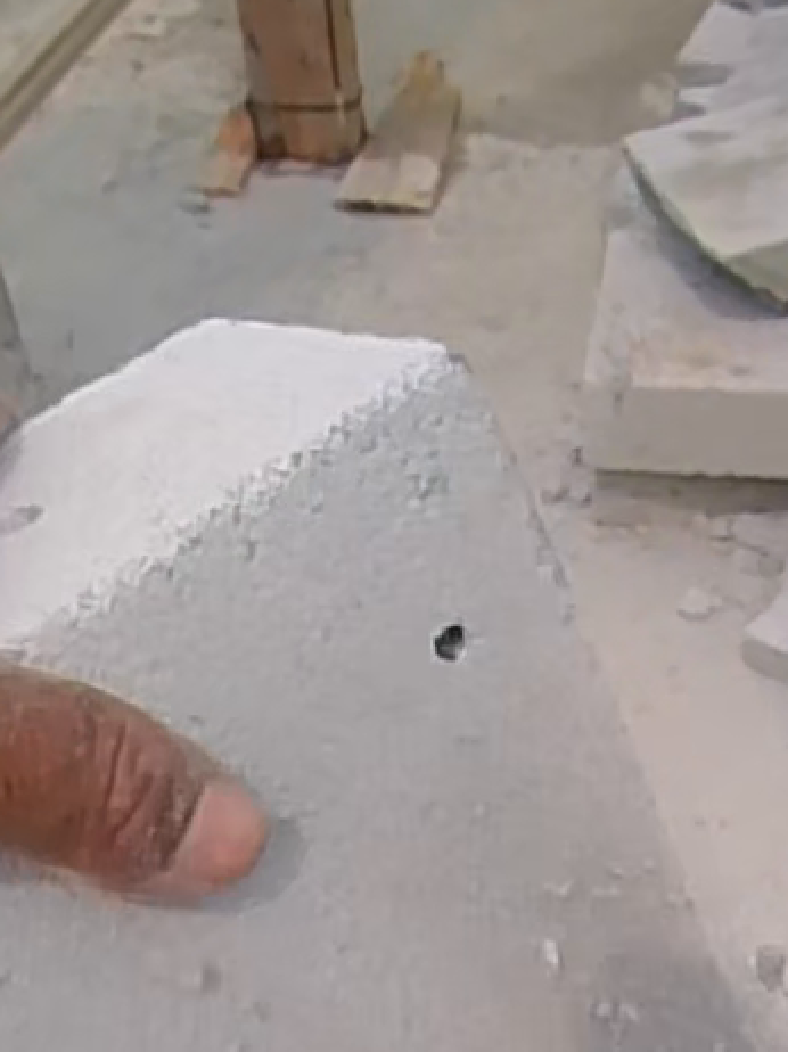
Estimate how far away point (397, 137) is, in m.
1.637
